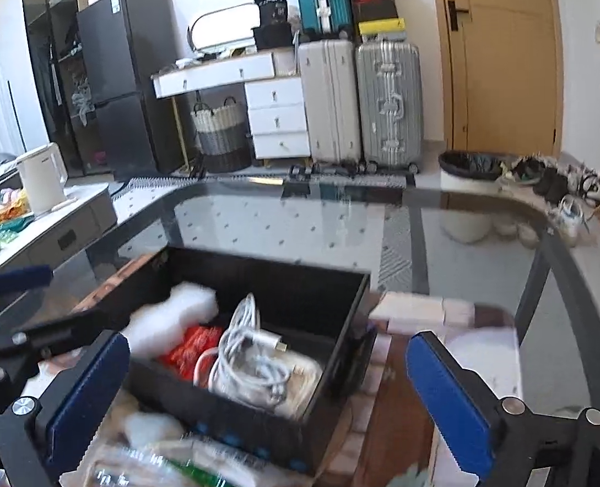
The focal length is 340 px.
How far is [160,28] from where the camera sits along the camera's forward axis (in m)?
1.942

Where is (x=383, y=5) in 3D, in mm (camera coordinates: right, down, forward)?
(496, -1306, 1488)

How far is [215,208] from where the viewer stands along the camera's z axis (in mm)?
554

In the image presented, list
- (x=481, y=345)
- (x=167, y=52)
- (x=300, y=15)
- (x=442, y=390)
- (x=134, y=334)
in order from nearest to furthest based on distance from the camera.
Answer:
(x=442, y=390)
(x=134, y=334)
(x=481, y=345)
(x=300, y=15)
(x=167, y=52)

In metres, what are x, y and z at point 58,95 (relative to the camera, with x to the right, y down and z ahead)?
(-2.009, -1.268, 2.115)

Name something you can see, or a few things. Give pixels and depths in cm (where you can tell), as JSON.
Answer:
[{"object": "black open box", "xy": [280, 284], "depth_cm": 25.1}, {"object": "pale flat box", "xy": [418, 311], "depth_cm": 28.7}, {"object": "low side cabinet", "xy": [60, 223], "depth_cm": 85.9}, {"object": "red packet", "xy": [192, 350], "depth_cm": 23.2}, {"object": "white kettle", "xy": [43, 179], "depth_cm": 89.7}, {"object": "coiled white cable", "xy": [253, 355]}]

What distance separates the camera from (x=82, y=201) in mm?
969

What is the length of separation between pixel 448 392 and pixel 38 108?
3.416 metres

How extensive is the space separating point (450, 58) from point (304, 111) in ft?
3.538

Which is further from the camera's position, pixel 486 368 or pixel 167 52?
pixel 167 52

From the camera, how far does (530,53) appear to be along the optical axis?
5.307ft

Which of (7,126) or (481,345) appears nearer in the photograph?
(481,345)

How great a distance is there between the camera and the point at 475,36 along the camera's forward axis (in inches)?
66.36

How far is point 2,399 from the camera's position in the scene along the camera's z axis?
2.86 inches

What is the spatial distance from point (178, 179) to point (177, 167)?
22.6cm

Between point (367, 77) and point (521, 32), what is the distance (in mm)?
1261

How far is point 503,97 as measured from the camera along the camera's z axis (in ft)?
6.055

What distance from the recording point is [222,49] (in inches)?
78.25
